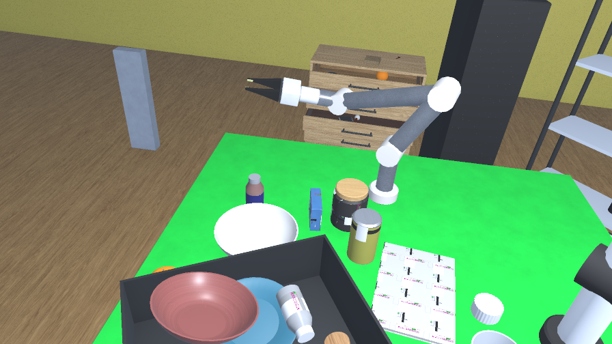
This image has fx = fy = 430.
3D distance between point x=248, y=331 and point x=382, y=232 = 47 cm
estimated depth of point x=393, y=84 = 225 cm
camera-to-can at x=364, y=235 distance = 93 cm
the bottle at x=296, y=312 camera depth = 72 cm
3D dist the bottle at x=296, y=312 to the can at x=364, y=235 = 28 cm
depth at the bowl at x=203, y=307 = 76 cm
depth reading for point x=212, y=321 = 73 cm
